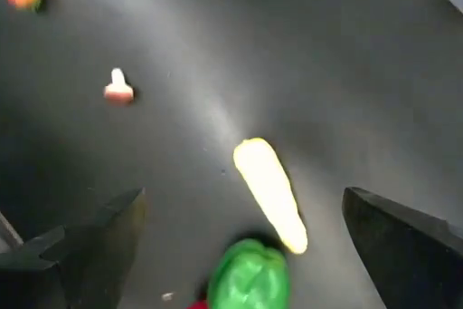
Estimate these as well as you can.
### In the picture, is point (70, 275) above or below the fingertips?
below

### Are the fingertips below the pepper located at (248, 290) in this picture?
no

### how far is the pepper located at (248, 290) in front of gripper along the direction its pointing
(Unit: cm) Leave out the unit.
11.2

